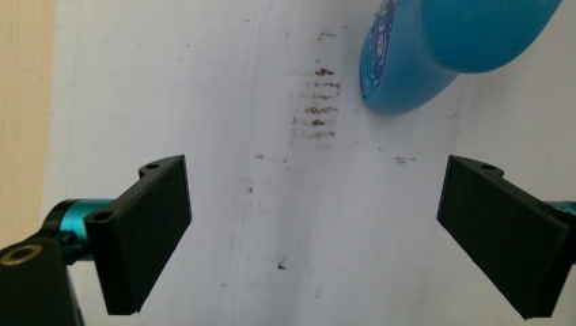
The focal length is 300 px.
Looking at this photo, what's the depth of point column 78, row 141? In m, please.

0.29 metres

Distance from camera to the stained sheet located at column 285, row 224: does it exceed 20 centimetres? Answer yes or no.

yes

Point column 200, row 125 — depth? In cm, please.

28 centimetres

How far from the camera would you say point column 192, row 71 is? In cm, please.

28 centimetres

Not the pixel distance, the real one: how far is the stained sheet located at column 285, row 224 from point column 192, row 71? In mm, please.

167 millimetres

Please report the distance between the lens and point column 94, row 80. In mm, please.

284 millimetres

